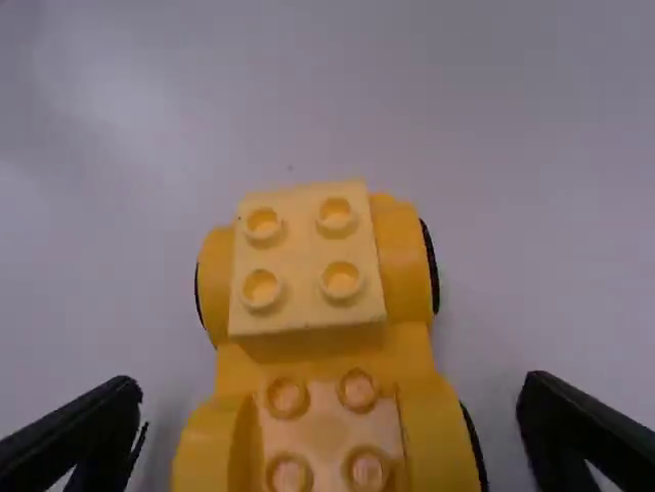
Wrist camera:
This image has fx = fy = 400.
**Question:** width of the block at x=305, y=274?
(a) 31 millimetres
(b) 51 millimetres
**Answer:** a

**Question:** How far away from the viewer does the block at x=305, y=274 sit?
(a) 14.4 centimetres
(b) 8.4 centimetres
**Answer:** b

